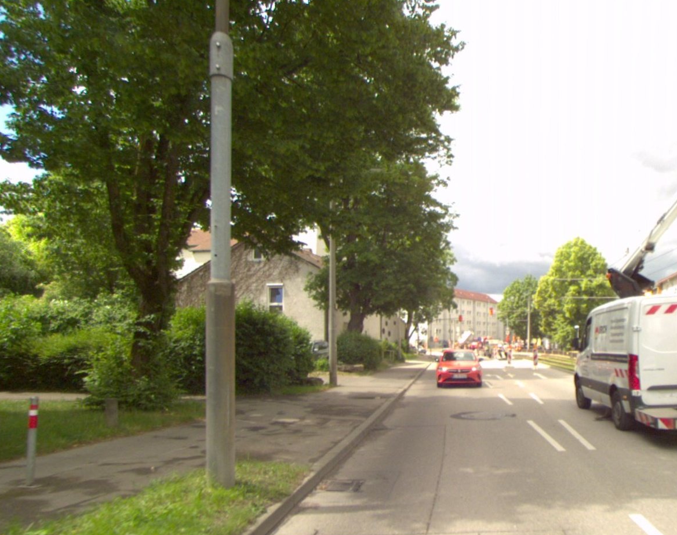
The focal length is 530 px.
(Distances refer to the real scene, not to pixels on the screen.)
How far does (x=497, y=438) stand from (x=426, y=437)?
52.5 inches

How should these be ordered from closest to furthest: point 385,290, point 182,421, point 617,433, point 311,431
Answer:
1. point 617,433
2. point 311,431
3. point 182,421
4. point 385,290

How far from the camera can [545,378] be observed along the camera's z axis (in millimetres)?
22519

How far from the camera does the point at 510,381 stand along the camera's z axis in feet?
71.3

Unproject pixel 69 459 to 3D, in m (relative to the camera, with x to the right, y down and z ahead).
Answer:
(-3.46, 2.64, 7.83)

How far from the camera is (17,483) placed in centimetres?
565

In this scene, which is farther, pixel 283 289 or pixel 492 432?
pixel 283 289

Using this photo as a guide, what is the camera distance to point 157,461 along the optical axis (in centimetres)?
748

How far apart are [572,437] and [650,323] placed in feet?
7.80

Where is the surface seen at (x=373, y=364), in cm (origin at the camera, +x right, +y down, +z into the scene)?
(207, 515, 2797)

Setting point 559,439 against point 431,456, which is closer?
point 431,456

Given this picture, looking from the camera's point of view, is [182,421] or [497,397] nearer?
[182,421]

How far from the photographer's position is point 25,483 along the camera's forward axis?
6561 mm

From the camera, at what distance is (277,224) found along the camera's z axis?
12834mm

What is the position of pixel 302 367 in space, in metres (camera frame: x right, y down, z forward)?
(-1.04, 3.45, 18.49)

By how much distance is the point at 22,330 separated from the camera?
17393 mm

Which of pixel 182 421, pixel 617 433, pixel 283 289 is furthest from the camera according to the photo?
pixel 283 289

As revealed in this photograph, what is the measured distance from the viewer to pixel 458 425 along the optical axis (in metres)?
10.4

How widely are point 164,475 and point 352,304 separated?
80.9ft

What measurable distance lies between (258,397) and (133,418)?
5324 millimetres

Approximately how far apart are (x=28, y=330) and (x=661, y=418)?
17.2m

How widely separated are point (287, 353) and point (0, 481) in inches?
381

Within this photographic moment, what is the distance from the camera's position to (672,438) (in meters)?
5.98
